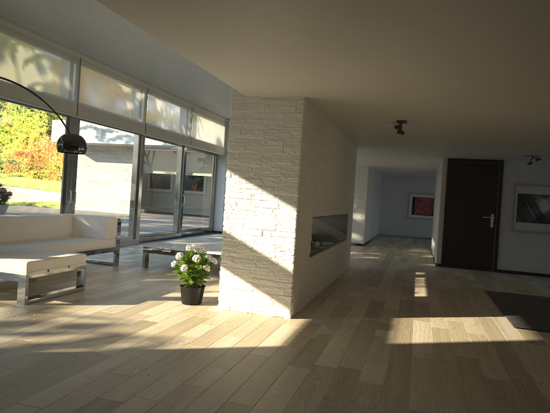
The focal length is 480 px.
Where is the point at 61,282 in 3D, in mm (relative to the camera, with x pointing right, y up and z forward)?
(-2292, -882, 5113)

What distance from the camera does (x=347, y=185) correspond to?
6.99 m

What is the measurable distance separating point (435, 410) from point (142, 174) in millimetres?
7545

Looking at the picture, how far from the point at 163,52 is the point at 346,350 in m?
5.24

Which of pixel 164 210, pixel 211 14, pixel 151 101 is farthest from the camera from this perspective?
pixel 164 210

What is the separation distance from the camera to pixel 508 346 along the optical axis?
3.78 metres

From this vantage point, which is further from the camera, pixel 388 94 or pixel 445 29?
pixel 388 94

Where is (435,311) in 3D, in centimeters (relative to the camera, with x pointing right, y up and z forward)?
(164, -113, 488)

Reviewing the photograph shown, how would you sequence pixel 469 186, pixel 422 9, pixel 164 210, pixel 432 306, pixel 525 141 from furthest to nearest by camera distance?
pixel 164 210 → pixel 469 186 → pixel 525 141 → pixel 432 306 → pixel 422 9

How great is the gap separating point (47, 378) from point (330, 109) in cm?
331

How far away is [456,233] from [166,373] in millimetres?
6939

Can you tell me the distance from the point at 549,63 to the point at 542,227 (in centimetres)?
616

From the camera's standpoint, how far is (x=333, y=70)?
3.26m

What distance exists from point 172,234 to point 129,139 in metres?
2.64

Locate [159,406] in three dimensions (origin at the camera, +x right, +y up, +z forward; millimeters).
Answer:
(-566, -1010, 2340)

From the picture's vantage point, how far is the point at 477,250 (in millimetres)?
8411

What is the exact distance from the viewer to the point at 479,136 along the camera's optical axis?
5.77 metres

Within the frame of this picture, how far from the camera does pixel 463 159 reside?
27.7ft

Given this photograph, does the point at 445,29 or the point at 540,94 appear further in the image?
the point at 540,94

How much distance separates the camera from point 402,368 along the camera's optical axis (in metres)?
3.11

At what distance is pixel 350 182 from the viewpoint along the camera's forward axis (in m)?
7.21

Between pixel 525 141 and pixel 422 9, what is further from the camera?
pixel 525 141

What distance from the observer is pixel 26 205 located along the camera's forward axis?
6.48 m
